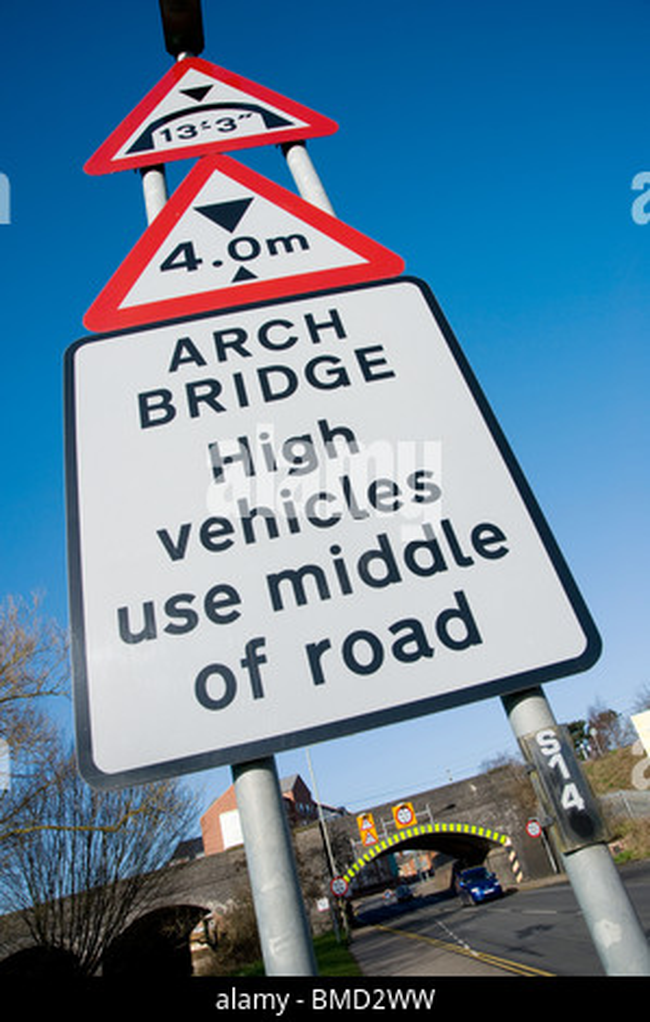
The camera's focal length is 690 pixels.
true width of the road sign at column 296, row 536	0.88 m
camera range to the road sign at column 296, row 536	1.29 m
